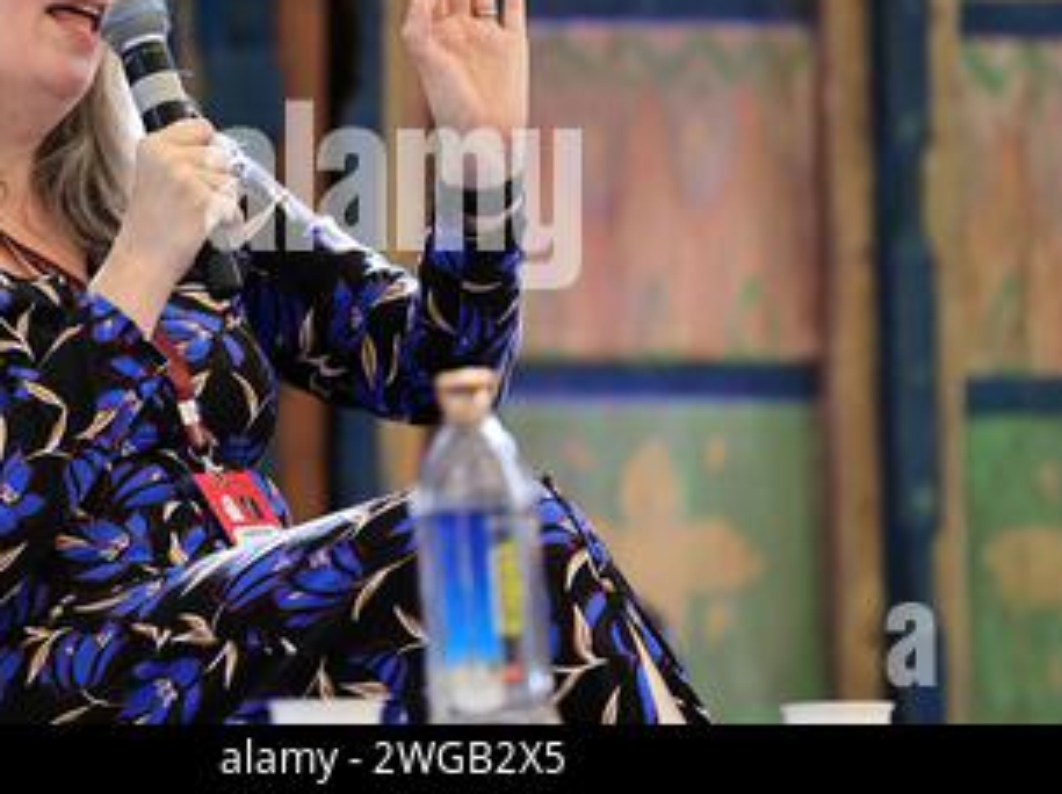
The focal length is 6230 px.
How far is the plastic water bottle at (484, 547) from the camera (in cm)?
342.2
